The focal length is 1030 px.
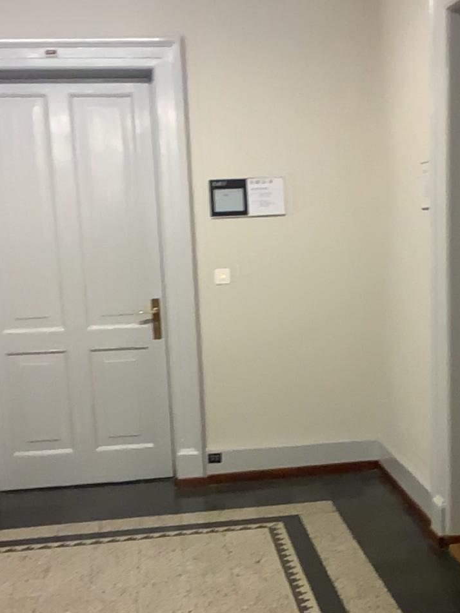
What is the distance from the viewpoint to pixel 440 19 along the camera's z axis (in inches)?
169

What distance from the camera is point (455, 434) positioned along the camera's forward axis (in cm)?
450

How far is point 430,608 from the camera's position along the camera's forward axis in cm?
376

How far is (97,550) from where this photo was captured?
4.70 metres

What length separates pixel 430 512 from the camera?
461 centimetres

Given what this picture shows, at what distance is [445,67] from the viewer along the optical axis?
4308 mm

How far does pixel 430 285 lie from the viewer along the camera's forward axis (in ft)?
15.0
